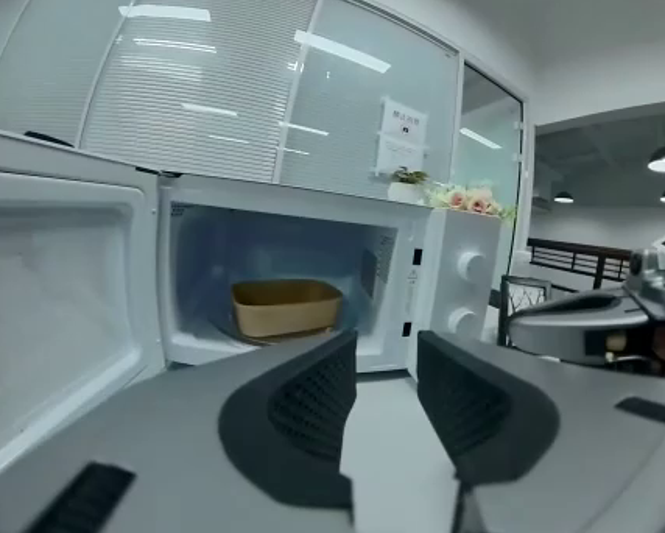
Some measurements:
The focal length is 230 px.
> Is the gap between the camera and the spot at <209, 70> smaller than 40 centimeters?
no
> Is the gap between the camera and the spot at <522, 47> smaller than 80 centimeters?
no
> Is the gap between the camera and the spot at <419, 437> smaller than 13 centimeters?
no
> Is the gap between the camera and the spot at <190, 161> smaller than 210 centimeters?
yes
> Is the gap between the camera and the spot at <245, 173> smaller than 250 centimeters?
yes
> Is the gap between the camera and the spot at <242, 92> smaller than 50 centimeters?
no
